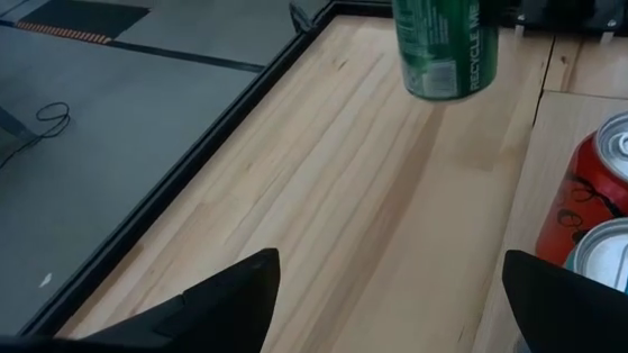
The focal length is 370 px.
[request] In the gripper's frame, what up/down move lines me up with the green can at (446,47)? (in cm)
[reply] 7.1 cm up
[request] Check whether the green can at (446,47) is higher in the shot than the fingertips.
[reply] yes
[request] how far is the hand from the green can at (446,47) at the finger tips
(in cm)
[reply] roughly 17.8 cm
